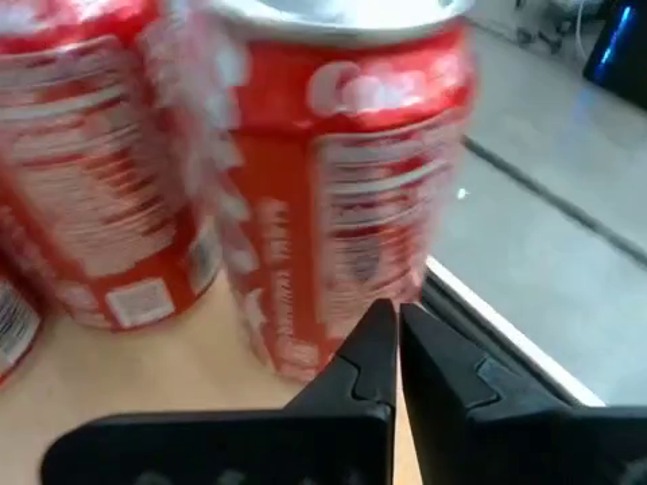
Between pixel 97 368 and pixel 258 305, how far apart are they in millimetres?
70

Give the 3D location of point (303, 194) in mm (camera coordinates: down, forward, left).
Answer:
(-10, 95, 4)

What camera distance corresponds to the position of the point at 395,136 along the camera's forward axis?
0.086 m

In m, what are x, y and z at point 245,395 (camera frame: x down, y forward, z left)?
(0.053, 0.153, 0.026)

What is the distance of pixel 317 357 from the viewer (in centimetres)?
14.3

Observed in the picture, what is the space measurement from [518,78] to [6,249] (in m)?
2.547

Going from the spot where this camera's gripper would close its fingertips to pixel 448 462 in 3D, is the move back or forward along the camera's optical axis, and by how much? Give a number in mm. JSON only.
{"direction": "back", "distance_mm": 42}

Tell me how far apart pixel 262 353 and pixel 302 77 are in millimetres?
101

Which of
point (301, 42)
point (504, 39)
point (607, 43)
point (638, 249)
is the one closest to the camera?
point (301, 42)

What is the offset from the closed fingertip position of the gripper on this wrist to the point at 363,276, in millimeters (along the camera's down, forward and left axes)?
(-10, 8, 10)

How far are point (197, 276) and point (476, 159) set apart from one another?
179.5 centimetres

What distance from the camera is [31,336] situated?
0.515ft

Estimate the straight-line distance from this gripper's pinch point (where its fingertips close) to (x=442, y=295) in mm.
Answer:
239

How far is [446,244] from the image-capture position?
1476 millimetres

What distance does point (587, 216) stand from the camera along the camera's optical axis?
1.558 meters

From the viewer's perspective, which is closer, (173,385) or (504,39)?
(173,385)

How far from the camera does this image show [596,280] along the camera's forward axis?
136.0 cm

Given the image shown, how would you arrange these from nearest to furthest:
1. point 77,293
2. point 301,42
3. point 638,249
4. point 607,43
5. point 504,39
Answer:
point 301,42, point 77,293, point 638,249, point 607,43, point 504,39

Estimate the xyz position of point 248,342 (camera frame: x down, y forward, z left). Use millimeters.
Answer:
(37, 165, 27)

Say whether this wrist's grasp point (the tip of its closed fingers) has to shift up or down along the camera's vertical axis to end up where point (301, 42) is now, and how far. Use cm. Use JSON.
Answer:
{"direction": "up", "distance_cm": 5.5}

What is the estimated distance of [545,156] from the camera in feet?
5.893

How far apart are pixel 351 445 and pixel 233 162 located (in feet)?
0.234

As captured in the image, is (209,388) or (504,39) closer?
(209,388)

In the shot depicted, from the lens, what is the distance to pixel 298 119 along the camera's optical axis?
0.275 feet

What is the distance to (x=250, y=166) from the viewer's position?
0.093m

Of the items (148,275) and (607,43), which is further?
(607,43)

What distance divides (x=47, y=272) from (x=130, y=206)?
0.116ft
